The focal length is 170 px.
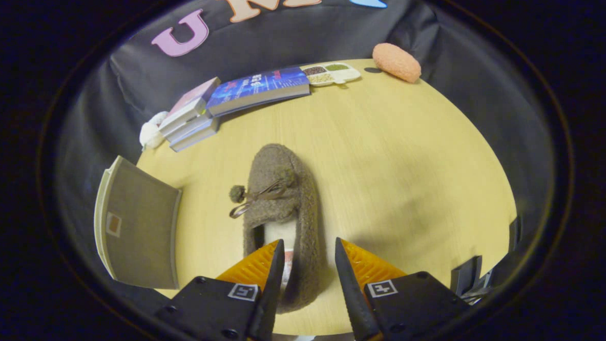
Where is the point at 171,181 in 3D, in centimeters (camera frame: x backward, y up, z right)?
(-34.4, -2.7, -34.7)

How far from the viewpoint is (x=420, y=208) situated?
189mm

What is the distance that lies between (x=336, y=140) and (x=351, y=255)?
21.9 centimetres

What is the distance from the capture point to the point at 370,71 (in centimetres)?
41.4

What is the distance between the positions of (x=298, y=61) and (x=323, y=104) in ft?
1.44

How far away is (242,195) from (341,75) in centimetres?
43.1

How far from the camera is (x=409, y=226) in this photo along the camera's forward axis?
0.18 meters

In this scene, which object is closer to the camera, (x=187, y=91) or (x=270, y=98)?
(x=270, y=98)

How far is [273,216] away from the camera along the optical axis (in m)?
0.15

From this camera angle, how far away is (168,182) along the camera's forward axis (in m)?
0.35

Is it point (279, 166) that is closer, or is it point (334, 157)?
point (279, 166)

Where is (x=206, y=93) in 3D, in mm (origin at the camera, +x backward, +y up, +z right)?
(-375, 257, -279)

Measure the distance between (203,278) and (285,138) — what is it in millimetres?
284

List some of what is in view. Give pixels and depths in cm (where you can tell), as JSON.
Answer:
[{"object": "grey storage box", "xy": [136, 224]}, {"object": "divided tray", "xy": [331, 74], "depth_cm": 40.0}, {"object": "orange sponge", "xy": [397, 62]}, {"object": "pale wooden bench", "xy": [388, 157], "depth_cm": 24.1}, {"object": "fuzzy brown slipper", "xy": [280, 194], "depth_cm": 16.9}]

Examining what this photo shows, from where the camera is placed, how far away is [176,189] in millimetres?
293

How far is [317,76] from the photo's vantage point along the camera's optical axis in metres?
0.41

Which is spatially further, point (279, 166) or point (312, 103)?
point (312, 103)

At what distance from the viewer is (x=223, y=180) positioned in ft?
0.97
